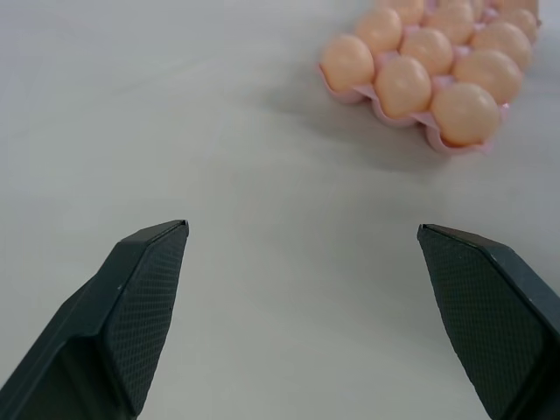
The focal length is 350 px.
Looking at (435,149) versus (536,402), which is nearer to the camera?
(536,402)

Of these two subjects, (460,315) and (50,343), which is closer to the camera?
(50,343)

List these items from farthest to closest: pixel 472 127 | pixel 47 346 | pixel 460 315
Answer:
1. pixel 472 127
2. pixel 460 315
3. pixel 47 346

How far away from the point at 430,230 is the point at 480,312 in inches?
1.19

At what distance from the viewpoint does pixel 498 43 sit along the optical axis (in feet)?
0.919

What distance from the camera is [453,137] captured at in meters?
0.241

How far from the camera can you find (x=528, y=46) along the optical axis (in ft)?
0.921

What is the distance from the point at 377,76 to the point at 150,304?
0.242m

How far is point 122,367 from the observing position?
62mm

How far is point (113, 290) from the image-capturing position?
0.063 m

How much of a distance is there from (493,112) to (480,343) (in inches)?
8.53

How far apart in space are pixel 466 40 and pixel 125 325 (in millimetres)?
343

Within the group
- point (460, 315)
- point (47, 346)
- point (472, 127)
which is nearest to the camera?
point (47, 346)

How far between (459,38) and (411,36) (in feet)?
0.153

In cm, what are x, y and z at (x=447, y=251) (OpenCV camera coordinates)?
(4.2, 1.0, 8.7)

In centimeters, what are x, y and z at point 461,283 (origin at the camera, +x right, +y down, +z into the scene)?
(4.2, 1.7, 8.0)

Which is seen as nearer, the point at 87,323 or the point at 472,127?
the point at 87,323

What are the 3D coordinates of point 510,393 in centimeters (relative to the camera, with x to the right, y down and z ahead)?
(4.3, 3.4, 6.3)

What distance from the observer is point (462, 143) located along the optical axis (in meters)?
0.242

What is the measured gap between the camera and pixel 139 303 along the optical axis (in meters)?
0.067

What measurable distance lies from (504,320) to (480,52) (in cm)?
27.3

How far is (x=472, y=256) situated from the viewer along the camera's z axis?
0.249ft

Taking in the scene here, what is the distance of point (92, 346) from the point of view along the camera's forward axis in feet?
0.184
